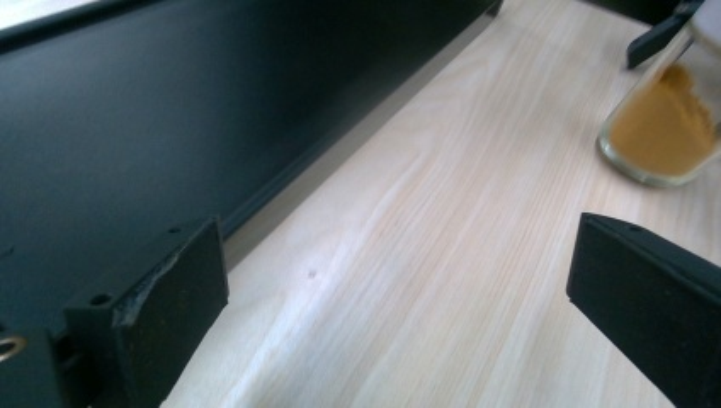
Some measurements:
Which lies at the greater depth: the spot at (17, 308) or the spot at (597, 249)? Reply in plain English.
the spot at (17, 308)

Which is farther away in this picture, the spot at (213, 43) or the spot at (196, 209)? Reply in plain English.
The spot at (213, 43) is farther.

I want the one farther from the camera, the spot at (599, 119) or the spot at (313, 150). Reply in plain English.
That's the spot at (599, 119).

